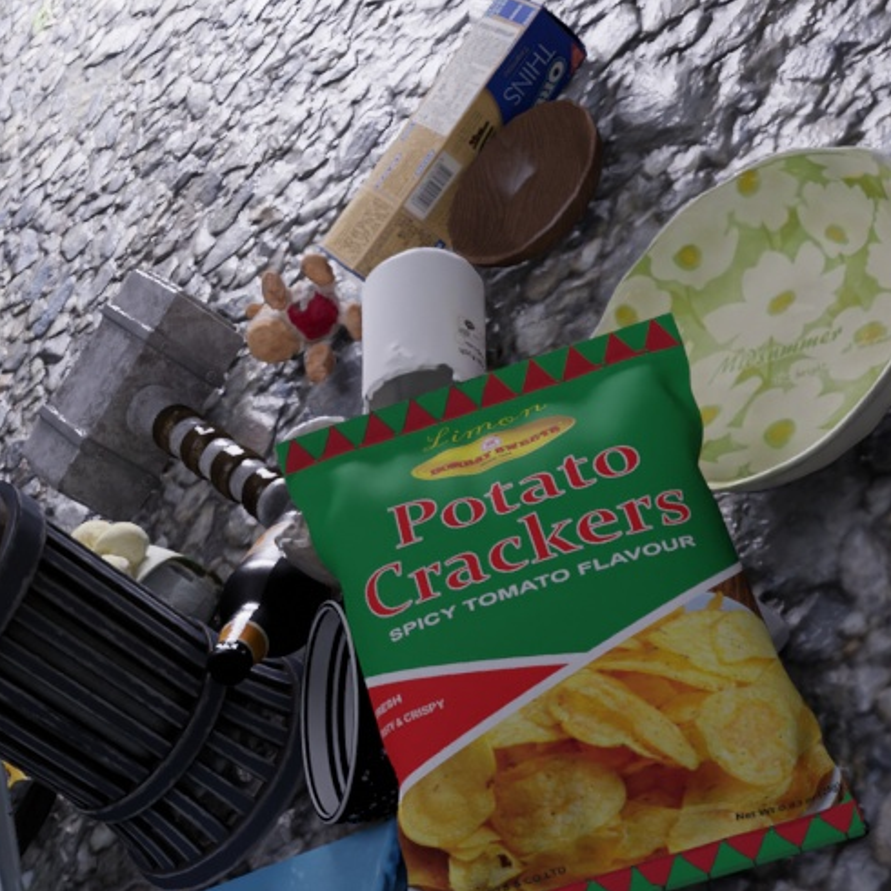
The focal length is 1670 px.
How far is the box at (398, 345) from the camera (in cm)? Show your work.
Edge pixels: (276, 447), (487, 338)
Actual size ≈ 14.8 cm
Apparent size = √((487 - 276)² + (447 - 338)²) = 237 px
Depth = focal length × actual size / apparent size = 1670 × 14.8 / 237 = 104.3 cm
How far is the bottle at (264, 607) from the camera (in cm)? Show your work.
Edge pixels: (305, 520), (214, 677)
Actual size ≈ 10.5 cm
Apparent size = √((305 - 214)² + (677 - 520)²) = 181 px
Depth = focal length × actual size / apparent size = 1670 × 10.5 / 181 = 96.9 cm
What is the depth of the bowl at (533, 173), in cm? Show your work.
Edge pixels: (586, 110), (469, 262)
Actual size ≈ 11.9 cm
Apparent size = √((586 - 469)² + (262 - 110)²) = 192 px
Depth = focal length × actual size / apparent size = 1670 × 11.9 / 192 = 103.5 cm
